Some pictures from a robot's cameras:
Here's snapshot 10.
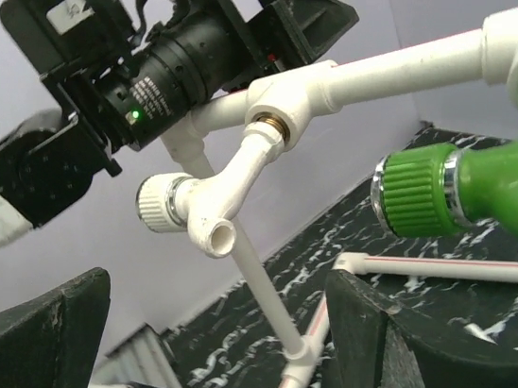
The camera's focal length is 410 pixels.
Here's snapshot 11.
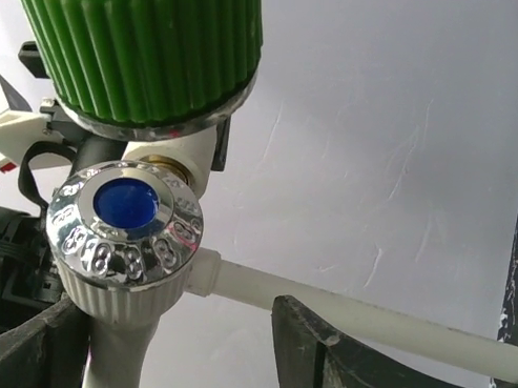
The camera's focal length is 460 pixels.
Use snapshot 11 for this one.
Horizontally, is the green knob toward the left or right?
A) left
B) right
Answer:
A
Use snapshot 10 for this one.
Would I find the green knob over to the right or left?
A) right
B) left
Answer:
A
